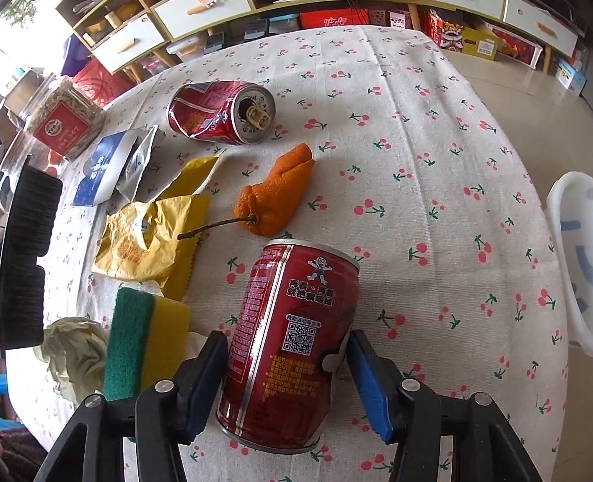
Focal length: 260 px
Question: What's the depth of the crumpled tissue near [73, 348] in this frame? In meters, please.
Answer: 0.122

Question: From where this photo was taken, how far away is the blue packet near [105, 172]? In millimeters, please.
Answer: 196

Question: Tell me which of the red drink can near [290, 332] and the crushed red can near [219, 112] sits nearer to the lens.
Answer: red drink can

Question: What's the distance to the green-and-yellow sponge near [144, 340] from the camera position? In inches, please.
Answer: 4.1

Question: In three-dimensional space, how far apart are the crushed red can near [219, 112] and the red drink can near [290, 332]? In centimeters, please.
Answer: 16.6

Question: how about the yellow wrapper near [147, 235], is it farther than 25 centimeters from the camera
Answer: No

